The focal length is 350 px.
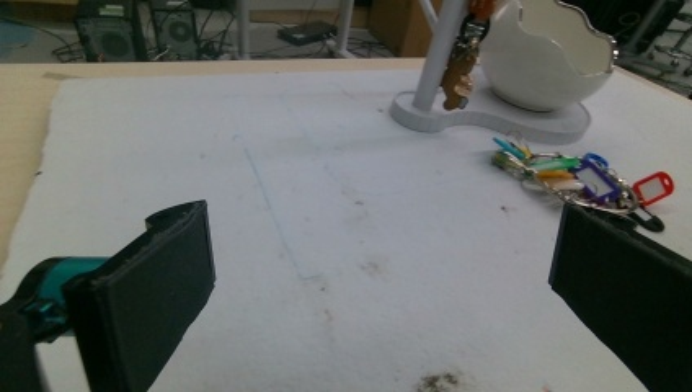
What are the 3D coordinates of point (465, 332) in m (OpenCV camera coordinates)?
(0.065, 0.073, 0.188)

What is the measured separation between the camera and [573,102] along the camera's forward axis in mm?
361

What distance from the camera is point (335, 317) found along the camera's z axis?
7.17 inches

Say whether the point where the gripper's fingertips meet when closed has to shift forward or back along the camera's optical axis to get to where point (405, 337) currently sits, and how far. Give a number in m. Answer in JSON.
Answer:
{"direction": "forward", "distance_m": 0.068}

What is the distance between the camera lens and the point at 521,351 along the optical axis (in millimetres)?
184

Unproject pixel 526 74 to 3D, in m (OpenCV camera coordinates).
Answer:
(0.178, -0.118, 0.345)

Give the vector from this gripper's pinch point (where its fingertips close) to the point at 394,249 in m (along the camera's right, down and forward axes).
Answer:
(0.020, 0.028, 0.110)

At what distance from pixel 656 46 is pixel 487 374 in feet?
14.156

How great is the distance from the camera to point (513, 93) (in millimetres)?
369

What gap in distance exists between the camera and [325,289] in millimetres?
193

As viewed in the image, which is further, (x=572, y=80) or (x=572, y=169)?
(x=572, y=80)

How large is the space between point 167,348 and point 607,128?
50.3 centimetres

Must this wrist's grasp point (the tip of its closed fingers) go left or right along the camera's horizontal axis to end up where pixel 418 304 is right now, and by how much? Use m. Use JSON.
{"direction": "right", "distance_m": 0.030}

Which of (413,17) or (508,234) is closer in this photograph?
(508,234)

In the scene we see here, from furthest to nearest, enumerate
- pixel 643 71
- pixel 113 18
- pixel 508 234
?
pixel 643 71 > pixel 113 18 > pixel 508 234

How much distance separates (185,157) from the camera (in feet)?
0.838

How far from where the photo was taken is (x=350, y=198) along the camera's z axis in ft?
0.823

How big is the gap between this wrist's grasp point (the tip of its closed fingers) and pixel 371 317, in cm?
9.3

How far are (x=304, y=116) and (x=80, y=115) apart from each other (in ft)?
0.580

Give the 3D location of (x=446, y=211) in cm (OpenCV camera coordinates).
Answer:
(7.4, 1.2, 25.8)

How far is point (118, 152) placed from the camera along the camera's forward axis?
0.813ft

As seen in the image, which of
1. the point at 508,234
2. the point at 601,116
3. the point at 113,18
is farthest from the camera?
the point at 113,18

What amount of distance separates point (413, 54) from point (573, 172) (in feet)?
7.139

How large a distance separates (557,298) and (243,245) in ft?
0.628

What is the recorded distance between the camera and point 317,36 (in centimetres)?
220.9

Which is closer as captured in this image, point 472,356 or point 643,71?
point 472,356

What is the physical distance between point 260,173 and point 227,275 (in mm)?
87
